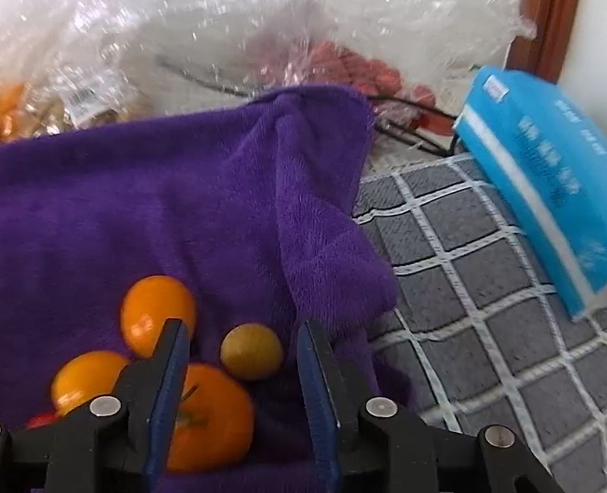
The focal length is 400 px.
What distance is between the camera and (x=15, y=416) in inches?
5.20

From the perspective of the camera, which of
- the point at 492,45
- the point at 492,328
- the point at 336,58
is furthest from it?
the point at 492,45

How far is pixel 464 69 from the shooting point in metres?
0.344

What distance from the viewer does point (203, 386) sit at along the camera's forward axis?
122 mm

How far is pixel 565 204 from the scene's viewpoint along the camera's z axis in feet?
0.584

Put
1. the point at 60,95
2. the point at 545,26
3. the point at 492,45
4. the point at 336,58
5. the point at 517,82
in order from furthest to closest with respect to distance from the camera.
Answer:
the point at 545,26 → the point at 492,45 → the point at 336,58 → the point at 60,95 → the point at 517,82

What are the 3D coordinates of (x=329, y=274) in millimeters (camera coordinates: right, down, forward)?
(10, 11, 153)

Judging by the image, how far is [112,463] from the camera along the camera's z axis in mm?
61

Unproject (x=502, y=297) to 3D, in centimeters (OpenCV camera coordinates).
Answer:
(10.1, 2.6, 18.4)

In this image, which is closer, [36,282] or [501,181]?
[36,282]

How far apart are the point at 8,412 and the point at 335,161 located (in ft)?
0.729

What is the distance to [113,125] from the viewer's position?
8.68 inches

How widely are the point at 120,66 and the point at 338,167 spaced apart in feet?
0.529

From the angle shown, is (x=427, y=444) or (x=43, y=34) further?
(x=43, y=34)

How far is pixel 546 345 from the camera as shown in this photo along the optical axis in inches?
6.60

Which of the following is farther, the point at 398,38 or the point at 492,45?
the point at 492,45

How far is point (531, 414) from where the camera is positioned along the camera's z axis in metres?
0.146

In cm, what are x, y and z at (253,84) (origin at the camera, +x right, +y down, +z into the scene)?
(-3.3, -11.4, 26.5)

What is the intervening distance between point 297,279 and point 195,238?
66 millimetres

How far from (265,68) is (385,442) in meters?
0.249

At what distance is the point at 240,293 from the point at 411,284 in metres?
0.086

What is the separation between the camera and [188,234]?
0.202m

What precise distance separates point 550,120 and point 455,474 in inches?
7.96
